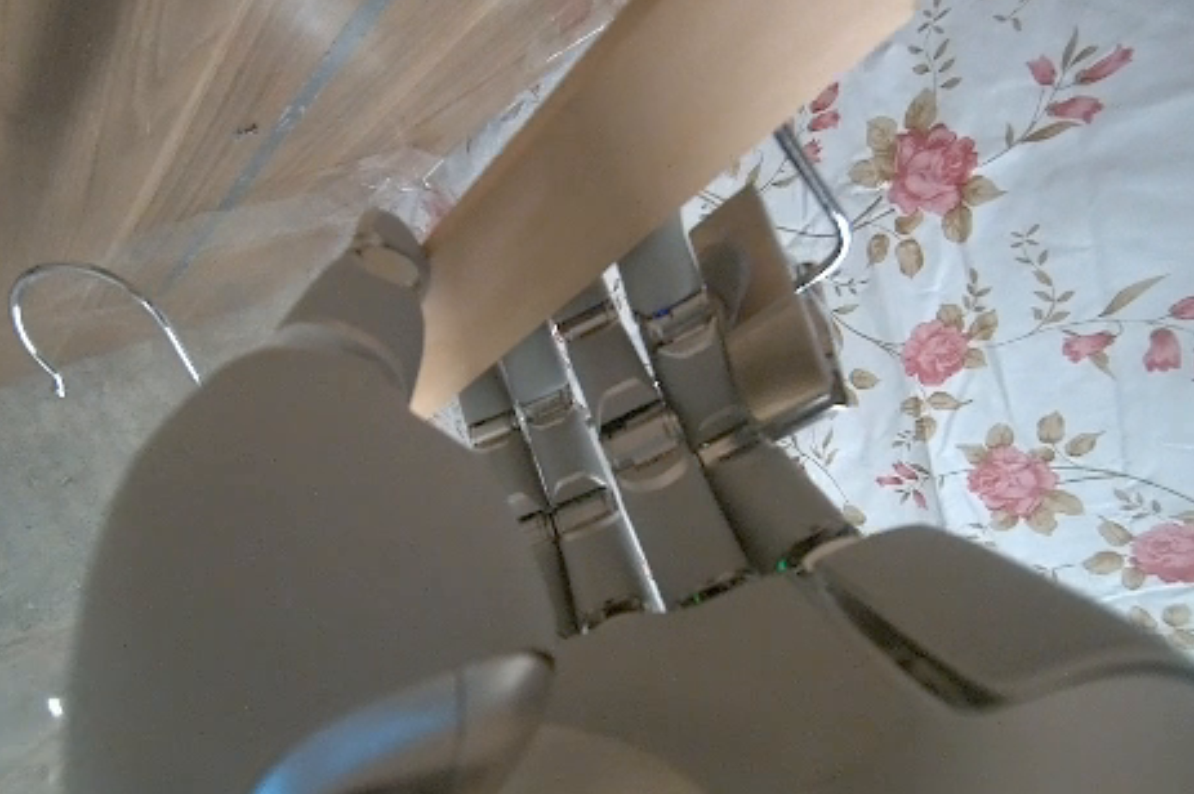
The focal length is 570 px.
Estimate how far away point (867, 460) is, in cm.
55.3
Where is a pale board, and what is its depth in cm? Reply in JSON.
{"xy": [620, 181], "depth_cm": 10.5}
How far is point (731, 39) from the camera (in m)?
0.090
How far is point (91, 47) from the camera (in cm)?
25.7
